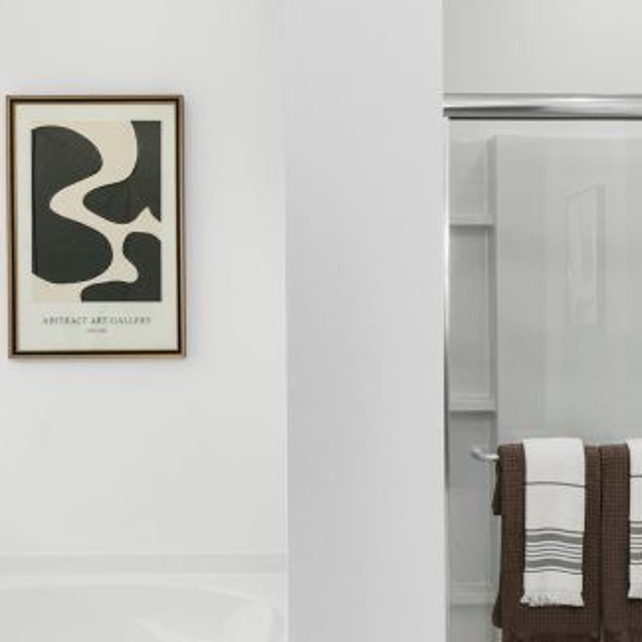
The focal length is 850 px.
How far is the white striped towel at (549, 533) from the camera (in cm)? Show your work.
Edge pixels: (553, 437), (553, 607)
Actual size ≈ 38.2 cm
Apparent size = 607 - 437 = 170 px
Depth = focal length × actual size / apparent size = 850 × 38.2 / 170 = 191.0 cm
